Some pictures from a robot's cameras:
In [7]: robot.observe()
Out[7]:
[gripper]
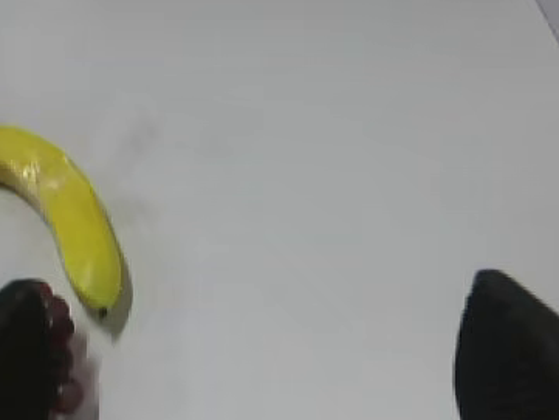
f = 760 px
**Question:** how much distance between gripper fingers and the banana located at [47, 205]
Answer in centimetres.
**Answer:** 38 cm

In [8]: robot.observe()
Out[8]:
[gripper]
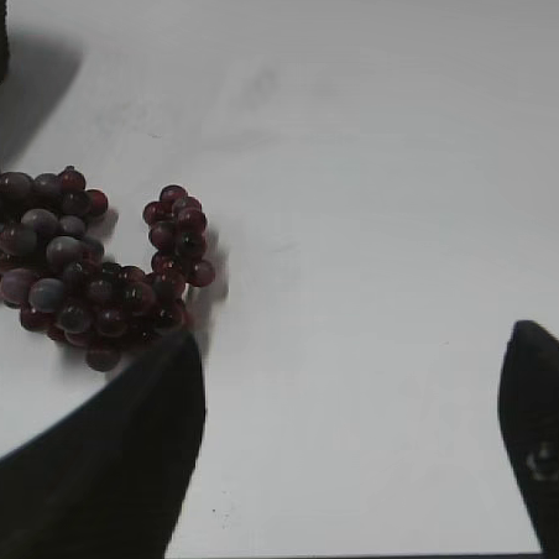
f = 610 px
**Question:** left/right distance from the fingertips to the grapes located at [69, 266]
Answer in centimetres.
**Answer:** 15 cm to the left

